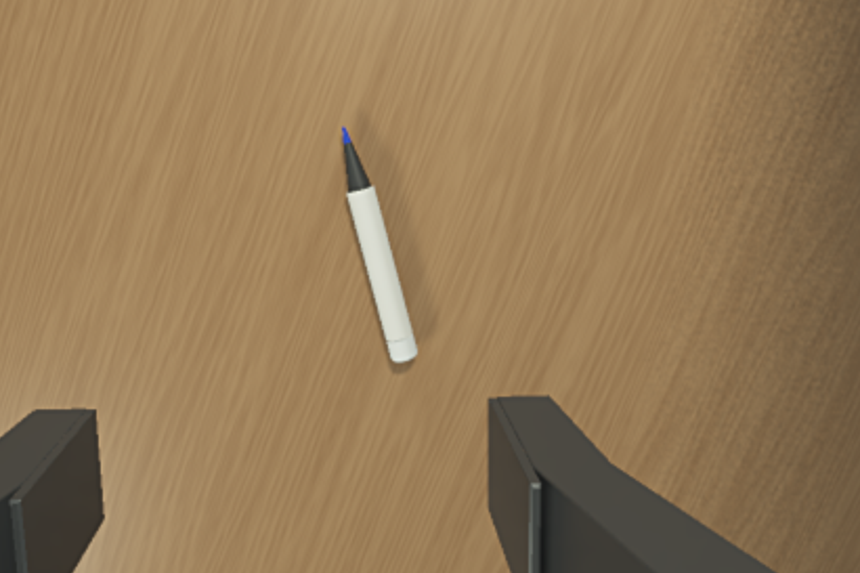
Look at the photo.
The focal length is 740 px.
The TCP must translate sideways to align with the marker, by 2.1 centimeters to the right.
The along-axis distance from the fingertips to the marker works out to 17.2 centimeters.
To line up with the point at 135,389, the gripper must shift left.
